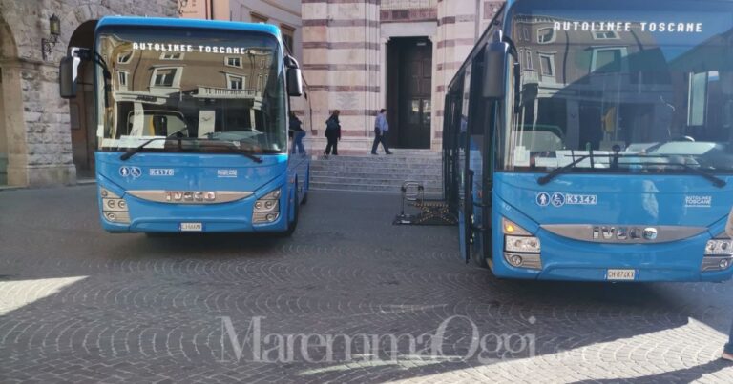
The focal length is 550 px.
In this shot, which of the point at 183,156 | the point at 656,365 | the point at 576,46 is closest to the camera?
the point at 656,365

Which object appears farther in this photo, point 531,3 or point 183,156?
point 183,156

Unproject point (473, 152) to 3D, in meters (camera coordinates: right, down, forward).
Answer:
(1.32, -0.48, 6.79)

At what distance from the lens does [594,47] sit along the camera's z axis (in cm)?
530

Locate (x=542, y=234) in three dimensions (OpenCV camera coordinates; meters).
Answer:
(1.73, 0.42, 5.41)

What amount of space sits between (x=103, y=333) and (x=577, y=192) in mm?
4661

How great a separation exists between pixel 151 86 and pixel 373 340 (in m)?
4.87

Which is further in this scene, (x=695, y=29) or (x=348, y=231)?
(x=348, y=231)

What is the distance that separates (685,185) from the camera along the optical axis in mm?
5293

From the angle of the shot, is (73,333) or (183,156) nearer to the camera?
(73,333)

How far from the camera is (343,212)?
1287cm

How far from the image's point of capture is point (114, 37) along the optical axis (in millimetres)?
7574

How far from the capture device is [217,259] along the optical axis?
317 inches

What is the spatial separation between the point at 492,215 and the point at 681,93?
213 centimetres

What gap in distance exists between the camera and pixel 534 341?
5.03 m

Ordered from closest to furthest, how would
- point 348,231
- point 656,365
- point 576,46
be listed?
point 656,365 → point 576,46 → point 348,231

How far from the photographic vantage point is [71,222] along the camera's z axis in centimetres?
1092

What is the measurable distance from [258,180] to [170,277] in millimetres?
1762

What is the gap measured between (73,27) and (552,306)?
665 inches

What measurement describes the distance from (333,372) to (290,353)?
53 cm

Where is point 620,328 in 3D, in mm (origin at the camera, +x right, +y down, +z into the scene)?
(2479, 1330, 5383)

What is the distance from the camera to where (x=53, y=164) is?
653 inches

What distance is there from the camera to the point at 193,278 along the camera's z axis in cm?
701
